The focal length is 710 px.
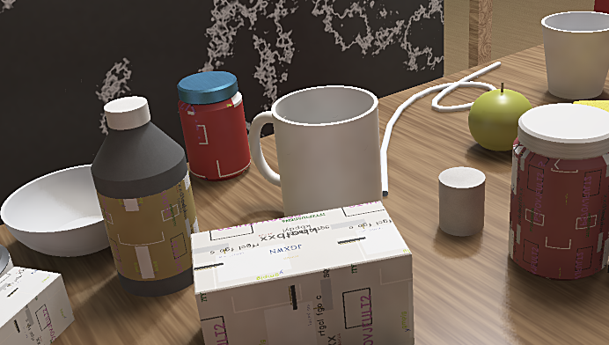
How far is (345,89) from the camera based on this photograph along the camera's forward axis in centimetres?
60.4

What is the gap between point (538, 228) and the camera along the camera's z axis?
488 millimetres

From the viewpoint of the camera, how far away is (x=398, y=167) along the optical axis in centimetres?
68.9

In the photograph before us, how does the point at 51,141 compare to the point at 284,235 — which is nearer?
the point at 284,235

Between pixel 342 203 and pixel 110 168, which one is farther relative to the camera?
pixel 342 203

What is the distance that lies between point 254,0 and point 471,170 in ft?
2.139

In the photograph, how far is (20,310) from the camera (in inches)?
18.34

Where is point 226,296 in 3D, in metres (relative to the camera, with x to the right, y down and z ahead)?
(-0.046, 0.073, 0.415)

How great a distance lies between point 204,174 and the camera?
691 millimetres

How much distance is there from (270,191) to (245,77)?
52.8 centimetres

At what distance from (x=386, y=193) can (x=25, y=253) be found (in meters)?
0.320

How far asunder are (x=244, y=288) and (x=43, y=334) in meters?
0.167

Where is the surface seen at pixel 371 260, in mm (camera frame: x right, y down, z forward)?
(41, 53, 423)

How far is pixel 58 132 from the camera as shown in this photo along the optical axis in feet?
3.371

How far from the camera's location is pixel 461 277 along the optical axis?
519mm

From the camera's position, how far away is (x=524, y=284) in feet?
1.654

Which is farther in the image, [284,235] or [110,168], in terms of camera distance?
[110,168]
